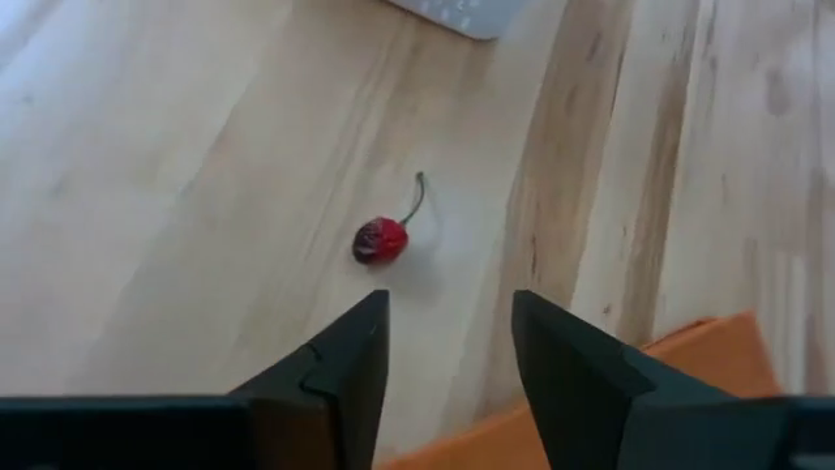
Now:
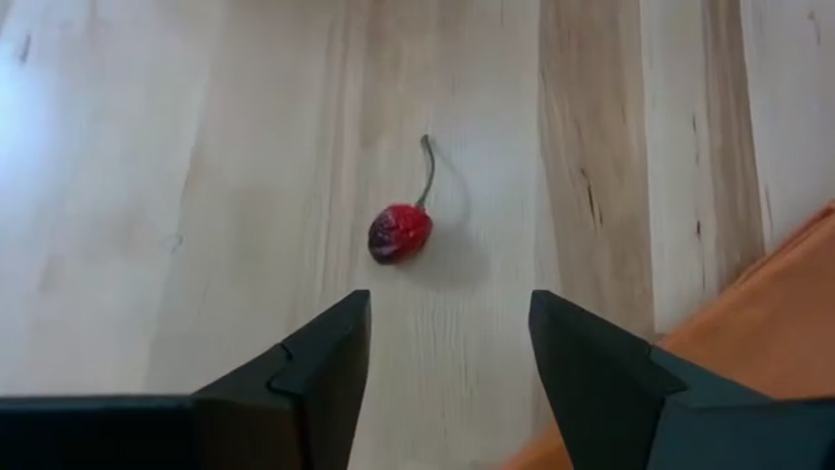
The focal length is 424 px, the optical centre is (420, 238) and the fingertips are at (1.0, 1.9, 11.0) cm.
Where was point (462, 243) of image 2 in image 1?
[427, 264]
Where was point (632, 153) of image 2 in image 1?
[574, 238]
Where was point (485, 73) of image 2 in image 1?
[480, 142]
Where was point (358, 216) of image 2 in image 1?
[348, 219]
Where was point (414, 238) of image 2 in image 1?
[392, 248]
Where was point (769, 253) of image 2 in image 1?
[654, 340]
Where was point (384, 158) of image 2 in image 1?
[382, 180]
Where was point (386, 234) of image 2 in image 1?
[371, 238]
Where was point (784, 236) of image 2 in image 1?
[667, 333]
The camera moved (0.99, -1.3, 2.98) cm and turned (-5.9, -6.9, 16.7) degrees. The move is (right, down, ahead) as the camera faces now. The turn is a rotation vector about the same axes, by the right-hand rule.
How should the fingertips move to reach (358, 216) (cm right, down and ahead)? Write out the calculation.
In image 1: (348, 219)
Lens distortion: small
Corrected for the turn = (348, 219) rotated by (5.9, 6.9, -16.7) degrees = (390, 190)
Shift in x = 390 − 358 = 32 px
Pixels from centre = 390 − 420 = -30 px
Depth = (focal length × move right − pixels from centre × move ahead) / shift = (424 × 0.99 − (-30) × 2.98) / 32 = (419.76 − (-89.4)) / 32 = 509.16 / 32 = 15.9 cm
Right of the camera = (x − centre x) × depth / focal length = (358 − 420) × 15.9 / 424 = -2.3 cm
Down from the camera = (y − centre y) × depth / focal length = (216 − 238) × 15.9 / 424 = -0.8 cm
Offset = (right, down, depth) − fingertips = (-2.3, -0.8, 15.9) − (1.0, 1.9, 11.0) = (-3.3, -2.7, 4.9) cm
Between the fingers? no
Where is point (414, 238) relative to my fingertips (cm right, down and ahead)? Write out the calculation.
In image 1: (392, 248)
Lens distortion: small
Corrected for the turn = (392, 248) rotated by (5.9, 6.9, -16.7) degrees = (440, 205)
Shift in y = 205 − 238 = -33 px
Pixels from centre = 205 − 238 = -33 px
Depth = (focal length × move down − pixels from centre × move ahead) / shift = (424 × (-1.3) − (-33) × 2.98) / (-33) = (-551.2 − (-98.34)) / (-33) = -452.86 / (-33) = 13.7 cm
Right of the camera = (x − centre x) × depth / focal length = (414 − 420) × 13.7 / 424 = -0.2 cm
Down from the camera = (y − centre y) × depth / focal length = (238 − 238) × 13.7 / 424 = 0.0 cm
Offset = (right, down, depth) − fingertips = (-0.2, 0.0, 13.7) − (1.0, 1.9, 11.0) = (-1.2, -1.9, 2.7) cm
Between the fingers? no
